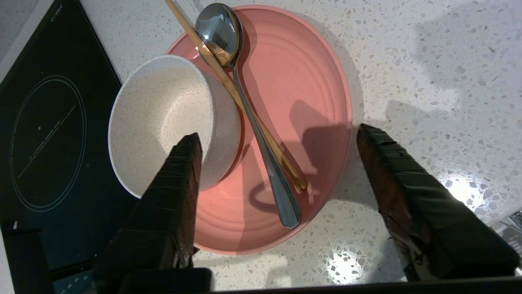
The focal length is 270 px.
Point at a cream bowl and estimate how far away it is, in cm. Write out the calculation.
Pixel: (163, 119)
Edges: (108, 131), (238, 116)
Size in pixels = √((238 − 108)² + (131 − 116)²) = 131 px
True size ≈ 11.8 cm
Distance = focal length × true size ÷ size in pixels = 270 × 11.8 ÷ 131 = 24.3 cm
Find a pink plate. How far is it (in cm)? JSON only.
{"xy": [294, 102], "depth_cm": 21.3}
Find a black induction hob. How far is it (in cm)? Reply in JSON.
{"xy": [40, 142], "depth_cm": 37.5}
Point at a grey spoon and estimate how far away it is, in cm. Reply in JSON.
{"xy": [261, 142], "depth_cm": 21.3}
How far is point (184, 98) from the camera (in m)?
0.260
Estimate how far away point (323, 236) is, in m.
0.191
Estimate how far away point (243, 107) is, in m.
0.225
